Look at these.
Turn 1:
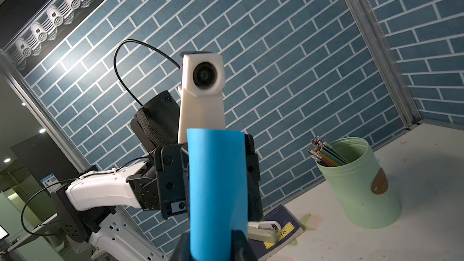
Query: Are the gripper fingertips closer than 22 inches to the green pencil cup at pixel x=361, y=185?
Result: yes
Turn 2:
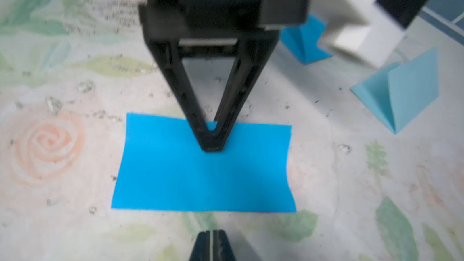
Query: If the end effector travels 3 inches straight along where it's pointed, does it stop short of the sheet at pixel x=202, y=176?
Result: no
